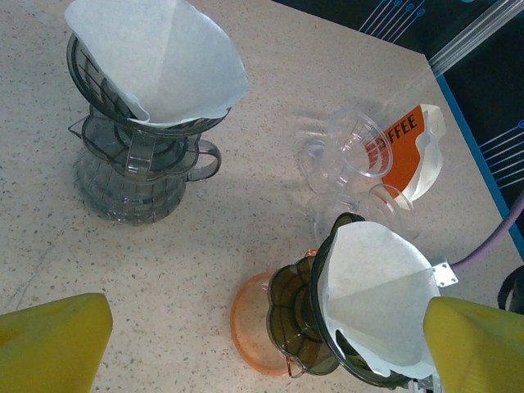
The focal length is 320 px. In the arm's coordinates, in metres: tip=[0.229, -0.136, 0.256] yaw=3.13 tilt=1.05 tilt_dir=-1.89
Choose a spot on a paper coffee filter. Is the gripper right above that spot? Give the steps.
Paper coffee filter: at (377, 286)
Where the gripper would land: (141, 348)
Gap right in the image ≈ 0.139 m
Gap up in the image ≈ 0.040 m
Image right, in the arm's axes = (cos(yaw), sin(yaw)) = (cos(3.13), sin(3.13)) = (-1.000, 0.012)
Image up, in the arm's axes = (-sin(yaw), cos(yaw)) = (-0.012, -1.000)
Move = gap right × image right + gap up × image up = 0.139 × (-1.000, 0.012) + 0.040 × (-0.012, -1.000) = (-0.139, -0.038) m
Target = tip + move = (0.229, -0.136) + (-0.139, -0.038) = (0.090, -0.174) m
Distance to move = √((-0.139)² + (-0.038)²) = 0.144 m
Lined up (within 0.02 m)? 0.144 ≥ 0.02, so no
